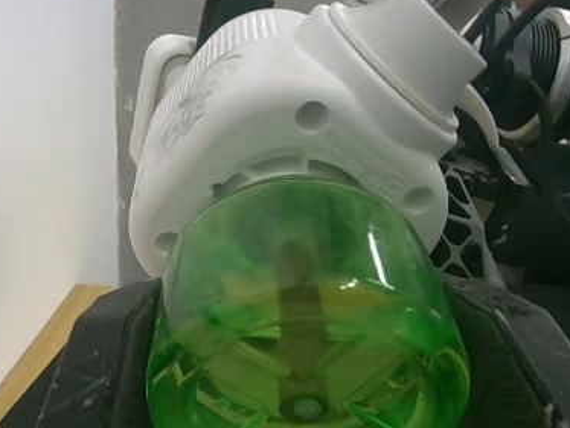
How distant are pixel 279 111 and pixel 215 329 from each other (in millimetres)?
38

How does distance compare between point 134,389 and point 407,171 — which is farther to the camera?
point 407,171

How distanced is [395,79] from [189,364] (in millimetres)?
55

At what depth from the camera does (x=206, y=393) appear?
0.251 ft

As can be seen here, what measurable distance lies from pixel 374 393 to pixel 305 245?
0.02m

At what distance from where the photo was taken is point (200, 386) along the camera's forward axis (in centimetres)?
7.6

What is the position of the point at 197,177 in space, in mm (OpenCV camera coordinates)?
(-15, -6, 101)

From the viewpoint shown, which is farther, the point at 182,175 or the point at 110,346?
the point at 182,175

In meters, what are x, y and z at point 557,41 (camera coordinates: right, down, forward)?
(0.139, -0.089, 0.321)

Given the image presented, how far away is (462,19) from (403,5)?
2.4cm

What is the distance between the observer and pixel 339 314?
0.241 ft

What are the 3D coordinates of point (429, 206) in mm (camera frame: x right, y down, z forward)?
(24, -1, 105)

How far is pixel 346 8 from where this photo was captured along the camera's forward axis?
0.10m

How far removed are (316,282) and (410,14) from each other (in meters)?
0.06

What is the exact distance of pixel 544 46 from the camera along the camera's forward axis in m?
0.32

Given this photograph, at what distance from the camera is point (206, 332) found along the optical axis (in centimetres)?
7.3

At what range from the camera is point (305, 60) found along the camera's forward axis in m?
0.10

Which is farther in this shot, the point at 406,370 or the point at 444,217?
the point at 444,217

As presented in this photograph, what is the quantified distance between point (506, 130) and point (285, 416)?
0.30 meters

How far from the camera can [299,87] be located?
0.09 metres

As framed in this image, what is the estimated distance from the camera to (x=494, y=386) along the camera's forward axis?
7.4 cm
